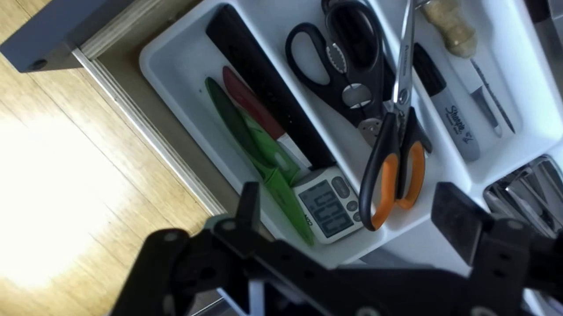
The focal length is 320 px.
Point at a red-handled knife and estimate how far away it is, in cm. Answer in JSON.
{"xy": [253, 103], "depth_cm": 31.7}
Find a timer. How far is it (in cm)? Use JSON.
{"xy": [327, 206], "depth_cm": 34.6}
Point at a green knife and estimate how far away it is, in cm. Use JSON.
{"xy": [286, 202], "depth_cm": 34.5}
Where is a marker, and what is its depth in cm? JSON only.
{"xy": [455, 116], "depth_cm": 31.7}
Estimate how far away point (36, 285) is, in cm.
130.5
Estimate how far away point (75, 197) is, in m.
1.177
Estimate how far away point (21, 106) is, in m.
1.056
